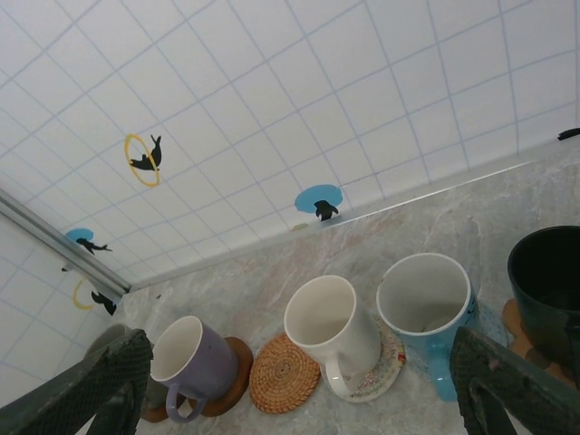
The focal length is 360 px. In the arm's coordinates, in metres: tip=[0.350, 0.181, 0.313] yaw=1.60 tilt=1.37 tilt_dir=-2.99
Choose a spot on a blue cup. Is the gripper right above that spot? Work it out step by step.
Blue cup: at (426, 304)
Going straight down, the gripper lands: below the picture
Offset right in the picture ~ 0.001 m
Offset up in the picture ~ 0.177 m
Picture right, in the arm's axes = (cos(yaw), sin(yaw)) = (cos(1.60), sin(1.60)) = (-0.029, 1.000)
Picture up, in the arm's axes = (-sin(yaw), cos(yaw)) = (-1.000, -0.029)
Move = offset right * picture right + offset up * picture up = 0.001 * (-0.029, 1.000) + 0.177 * (-1.000, -0.029) = (-0.177, -0.004) m
New position = tip + move = (0.350, 0.181) + (-0.177, -0.004) = (0.173, 0.177) m
Distance to move = sqrt((-0.177)**2 + (-0.004)**2) = 0.177 m
Lined up (within 0.02 m)? 0.177 >= 0.02, so no
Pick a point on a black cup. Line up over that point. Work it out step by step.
Black cup: at (548, 276)
Going straight down, the gripper lands: below the picture
Offset right in the picture ~ 0.113 m
Offset up in the picture ~ 0.169 m
Picture right, in the arm's axes = (cos(yaw), sin(yaw)) = (cos(1.60), sin(1.60)) = (-0.029, 1.000)
Picture up, in the arm's axes = (-sin(yaw), cos(yaw)) = (-1.000, -0.029)
Move = offset right * picture right + offset up * picture up = 0.113 * (-0.029, 1.000) + 0.169 * (-1.000, -0.029) = (-0.172, 0.108) m
New position = tip + move = (0.350, 0.181) + (-0.172, 0.108) = (0.178, 0.289) m
Distance to move = sqrt((-0.172)**2 + 0.108**2) = 0.203 m
Lined up before the move (within 0.02 m)? 0.203 >= 0.02, so no
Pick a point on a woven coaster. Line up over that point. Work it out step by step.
Woven coaster: at (284, 372)
Going straight down, the gripper lands: below the picture
Offset right in the picture ~ -0.199 m
Offset up in the picture ~ 0.173 m
Picture right, in the arm's axes = (cos(yaw), sin(yaw)) = (cos(1.60), sin(1.60)) = (-0.029, 1.000)
Picture up, in the arm's axes = (-sin(yaw), cos(yaw)) = (-1.000, -0.029)
Move = offset right * picture right + offset up * picture up = -0.199 * (-0.029, 1.000) + 0.173 * (-1.000, -0.029) = (-0.167, -0.204) m
New position = tip + move = (0.350, 0.181) + (-0.167, -0.204) = (0.183, -0.023) m
Distance to move = sqrt((-0.167)**2 + (-0.204)**2) = 0.264 m
Lined up before the move (within 0.02 m)? 0.264 >= 0.02, so no
